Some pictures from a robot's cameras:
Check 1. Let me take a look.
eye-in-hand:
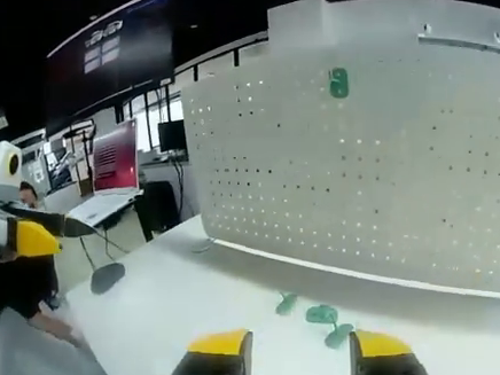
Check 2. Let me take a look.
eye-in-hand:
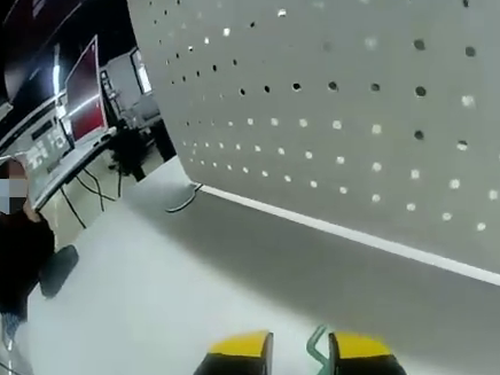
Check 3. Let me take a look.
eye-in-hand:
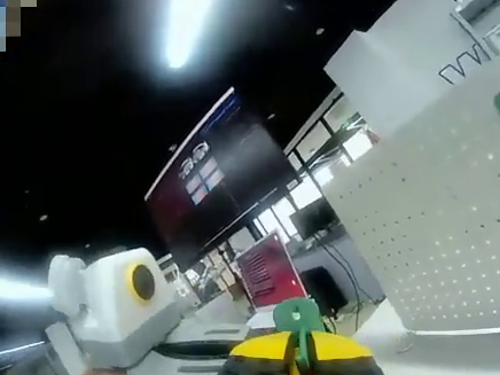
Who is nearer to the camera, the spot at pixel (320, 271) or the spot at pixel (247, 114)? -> the spot at pixel (247, 114)
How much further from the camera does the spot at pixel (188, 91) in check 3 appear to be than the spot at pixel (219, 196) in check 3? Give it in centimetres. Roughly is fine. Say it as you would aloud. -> one hundred sixty-three centimetres
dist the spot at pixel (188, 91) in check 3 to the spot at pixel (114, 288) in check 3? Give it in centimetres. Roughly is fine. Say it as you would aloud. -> two hundred fifty-seven centimetres
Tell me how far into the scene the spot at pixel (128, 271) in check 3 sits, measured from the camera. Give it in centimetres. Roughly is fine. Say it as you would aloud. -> thirteen centimetres
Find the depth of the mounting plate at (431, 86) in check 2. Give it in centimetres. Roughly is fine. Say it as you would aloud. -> nine centimetres
